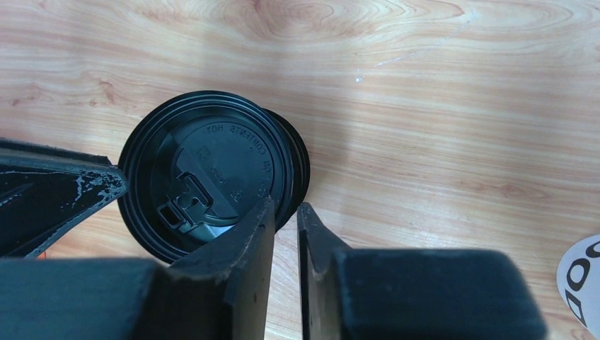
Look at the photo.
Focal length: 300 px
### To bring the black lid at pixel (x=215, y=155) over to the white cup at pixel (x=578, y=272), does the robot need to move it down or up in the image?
down

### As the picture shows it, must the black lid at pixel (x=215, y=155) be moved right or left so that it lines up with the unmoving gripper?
right

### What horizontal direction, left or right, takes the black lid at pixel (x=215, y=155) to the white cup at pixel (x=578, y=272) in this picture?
right

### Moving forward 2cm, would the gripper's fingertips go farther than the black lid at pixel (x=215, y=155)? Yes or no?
No.

